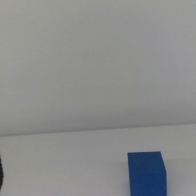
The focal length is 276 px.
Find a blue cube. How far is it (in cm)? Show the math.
Pixel: (146, 172)
Edges: (129, 175), (166, 173)
Apparent span = √((166 - 129)² + (175 - 173)²) = 37 px
True span ≈ 4.8 cm
Depth = focal length × true span / apparent span = 276 × 4.8 / 37 = 35.8 cm
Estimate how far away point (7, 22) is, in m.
0.559
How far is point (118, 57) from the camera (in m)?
0.583
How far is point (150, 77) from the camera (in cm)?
59.7
